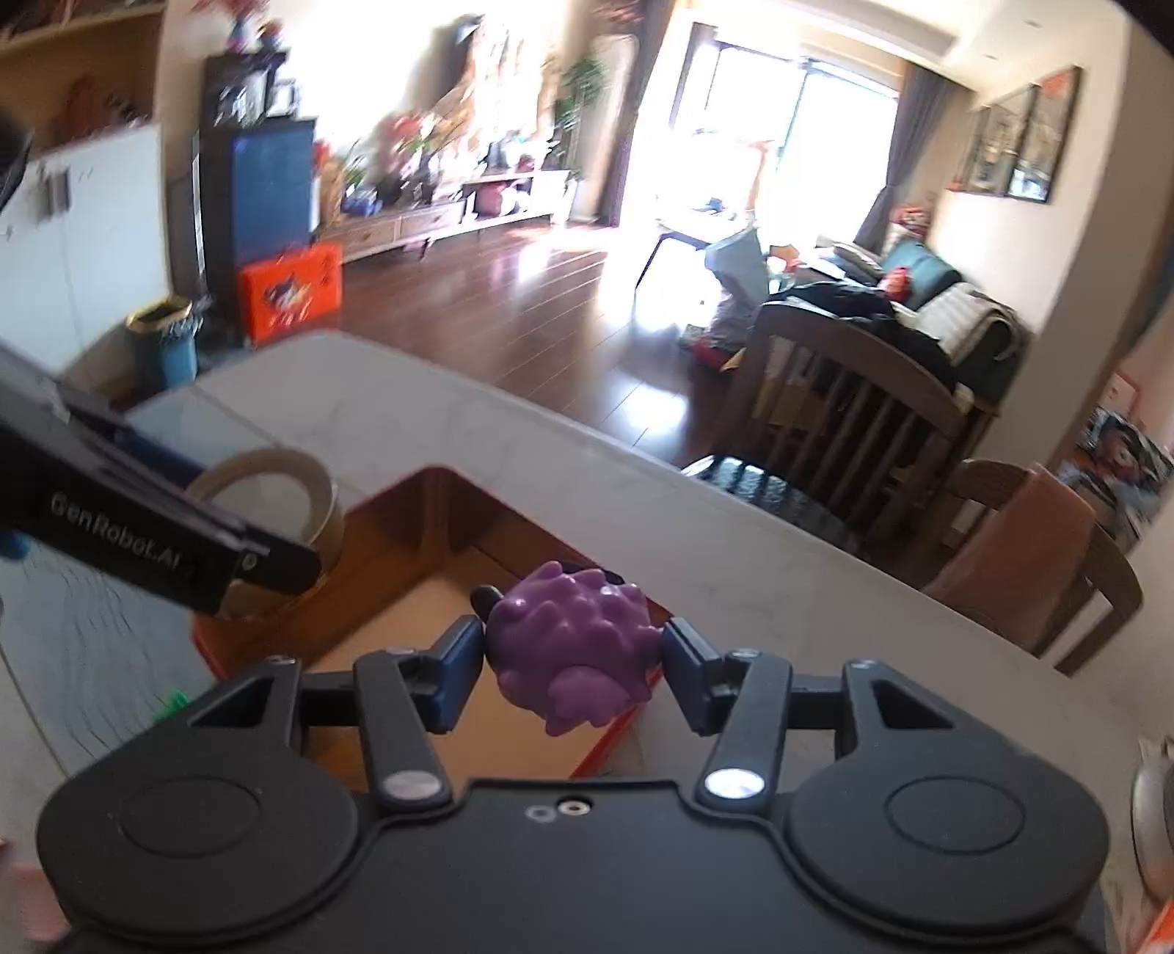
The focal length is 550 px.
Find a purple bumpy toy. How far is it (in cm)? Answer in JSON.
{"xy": [569, 646], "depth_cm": 12.3}
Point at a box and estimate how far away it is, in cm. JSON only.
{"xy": [412, 529], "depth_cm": 33.7}
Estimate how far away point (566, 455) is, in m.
0.459
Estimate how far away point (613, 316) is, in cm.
273.6
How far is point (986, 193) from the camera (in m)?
1.914
